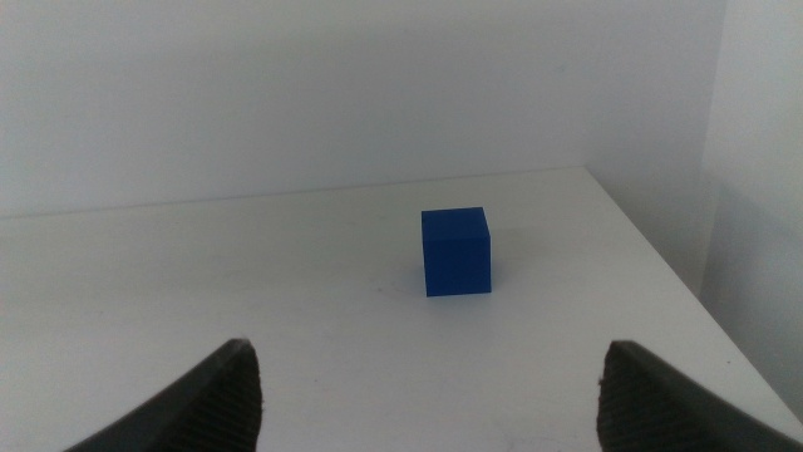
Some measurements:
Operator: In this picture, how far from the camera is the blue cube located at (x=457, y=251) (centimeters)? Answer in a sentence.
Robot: Looking through the camera, the blue cube located at (x=457, y=251) is about 43.1 cm away.
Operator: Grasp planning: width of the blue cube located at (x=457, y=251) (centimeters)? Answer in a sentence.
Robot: From the image, the width of the blue cube located at (x=457, y=251) is estimated at 5.2 cm.
